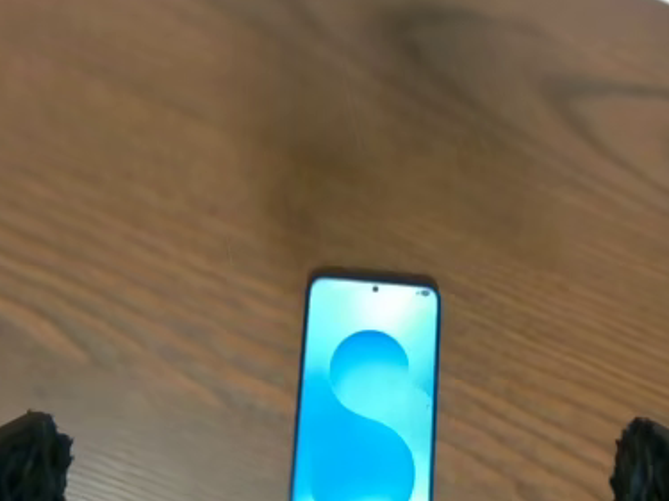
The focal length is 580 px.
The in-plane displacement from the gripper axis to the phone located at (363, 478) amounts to 0.9 cm right and 16.8 cm down.
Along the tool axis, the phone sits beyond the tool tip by 14.4 cm.
